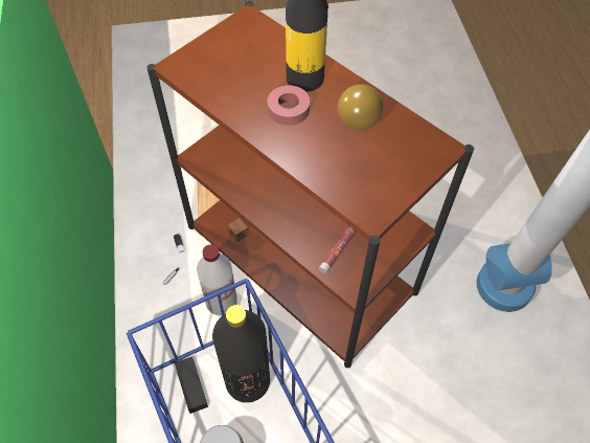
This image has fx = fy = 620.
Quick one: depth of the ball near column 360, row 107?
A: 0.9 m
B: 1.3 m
A
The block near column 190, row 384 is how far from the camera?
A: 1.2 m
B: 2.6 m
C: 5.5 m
A
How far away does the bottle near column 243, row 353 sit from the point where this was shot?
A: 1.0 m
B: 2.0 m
A
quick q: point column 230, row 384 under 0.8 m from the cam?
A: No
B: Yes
A
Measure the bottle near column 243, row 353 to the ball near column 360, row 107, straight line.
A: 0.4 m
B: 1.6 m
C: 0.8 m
A
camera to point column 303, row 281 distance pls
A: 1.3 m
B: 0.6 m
A
